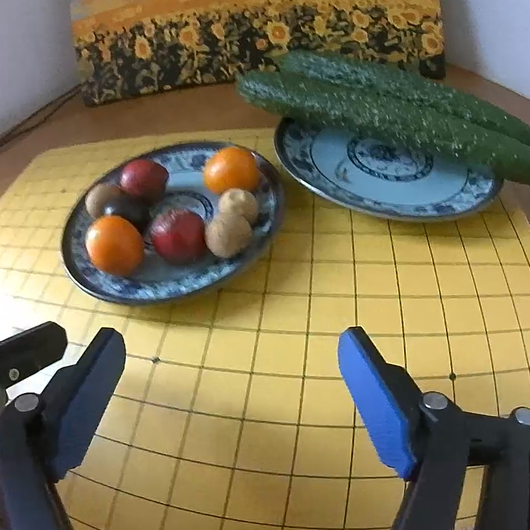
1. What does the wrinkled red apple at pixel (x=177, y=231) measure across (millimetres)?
The wrinkled red apple at pixel (x=177, y=231): about 29 millimetres.
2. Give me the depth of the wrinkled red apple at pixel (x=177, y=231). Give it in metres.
Maybe 0.179 metres.
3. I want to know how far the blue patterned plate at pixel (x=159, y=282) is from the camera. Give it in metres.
It's about 0.190 metres away.
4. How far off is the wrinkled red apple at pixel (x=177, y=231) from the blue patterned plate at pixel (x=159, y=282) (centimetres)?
Straight line: 3.3 centimetres.
